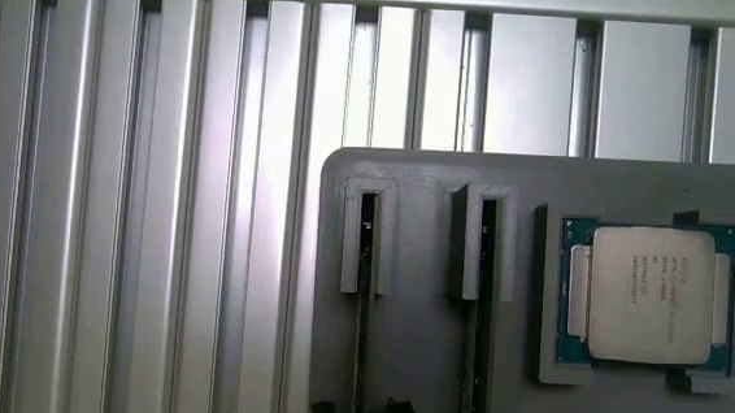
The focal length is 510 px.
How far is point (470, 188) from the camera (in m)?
0.153
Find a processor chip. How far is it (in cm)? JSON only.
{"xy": [652, 273], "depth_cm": 15.7}
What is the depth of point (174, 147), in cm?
18.8
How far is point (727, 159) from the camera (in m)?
0.176
